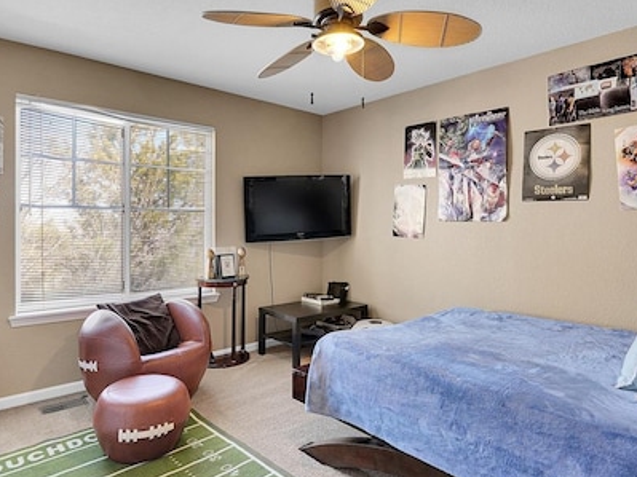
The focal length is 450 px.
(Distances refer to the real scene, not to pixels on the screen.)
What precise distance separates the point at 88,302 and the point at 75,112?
1452mm

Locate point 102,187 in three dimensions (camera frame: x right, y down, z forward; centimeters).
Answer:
(-171, -41, 350)

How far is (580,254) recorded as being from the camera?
3177mm

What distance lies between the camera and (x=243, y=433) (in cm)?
274

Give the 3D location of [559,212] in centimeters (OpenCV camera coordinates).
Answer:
(170, -19, 328)

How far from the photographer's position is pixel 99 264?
3.51m

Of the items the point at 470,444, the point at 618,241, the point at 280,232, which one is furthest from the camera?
the point at 280,232

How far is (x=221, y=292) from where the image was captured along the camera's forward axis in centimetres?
423

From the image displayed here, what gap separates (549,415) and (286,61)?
2.01m

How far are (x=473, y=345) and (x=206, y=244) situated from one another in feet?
8.48

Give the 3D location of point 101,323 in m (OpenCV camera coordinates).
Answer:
(-1.36, 0.53, 2.80)

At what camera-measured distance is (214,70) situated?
11.7ft

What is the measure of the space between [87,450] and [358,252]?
2969 mm

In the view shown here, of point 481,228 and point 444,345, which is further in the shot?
point 481,228

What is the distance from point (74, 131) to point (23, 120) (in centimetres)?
34

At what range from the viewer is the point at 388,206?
438 cm

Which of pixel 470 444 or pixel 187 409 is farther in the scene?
pixel 187 409

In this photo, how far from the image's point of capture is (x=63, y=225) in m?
3.32

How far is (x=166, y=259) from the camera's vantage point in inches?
154

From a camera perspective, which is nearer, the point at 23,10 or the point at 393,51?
the point at 23,10

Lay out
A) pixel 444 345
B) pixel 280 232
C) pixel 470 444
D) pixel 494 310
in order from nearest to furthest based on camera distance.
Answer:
pixel 470 444, pixel 444 345, pixel 494 310, pixel 280 232

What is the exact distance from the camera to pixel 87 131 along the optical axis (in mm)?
3410

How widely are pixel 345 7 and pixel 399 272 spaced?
2.87 meters
